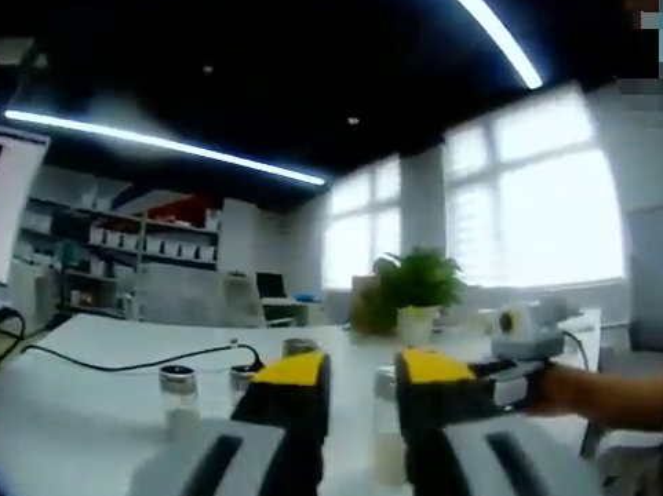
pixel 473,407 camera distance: 0.2 ft
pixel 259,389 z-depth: 0.3 ft
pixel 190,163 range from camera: 14.9 ft
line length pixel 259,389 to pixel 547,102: 9.9 ft
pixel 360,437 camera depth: 1.0 ft
